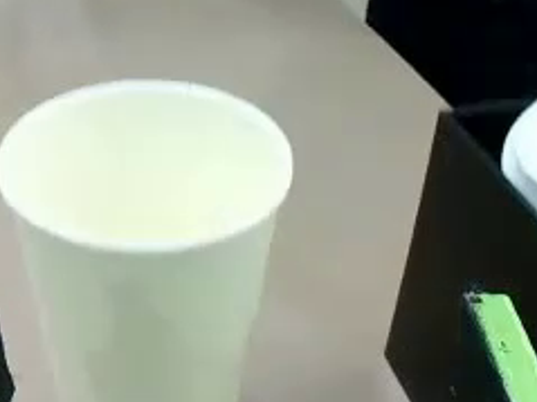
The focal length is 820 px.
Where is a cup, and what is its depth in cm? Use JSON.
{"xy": [144, 187], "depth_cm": 28.4}
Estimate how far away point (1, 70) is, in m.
0.628
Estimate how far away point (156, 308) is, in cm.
21.8
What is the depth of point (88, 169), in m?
0.275
